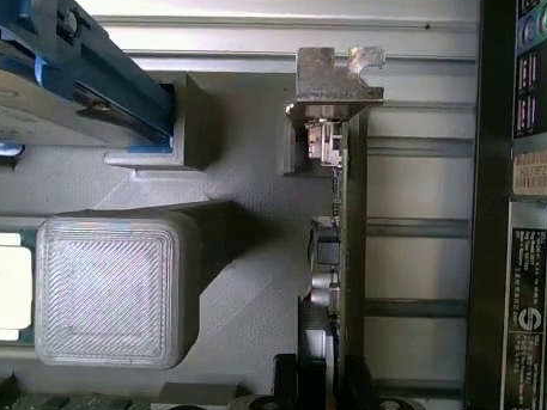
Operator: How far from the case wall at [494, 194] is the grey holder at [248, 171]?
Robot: 0.113 m.
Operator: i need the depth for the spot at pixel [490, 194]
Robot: 0.210 m.
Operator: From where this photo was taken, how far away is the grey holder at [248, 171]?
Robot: 0.224 m.
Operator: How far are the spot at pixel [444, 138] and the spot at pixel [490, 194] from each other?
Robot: 0.035 m.
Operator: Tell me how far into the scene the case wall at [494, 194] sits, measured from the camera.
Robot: 0.210 m.
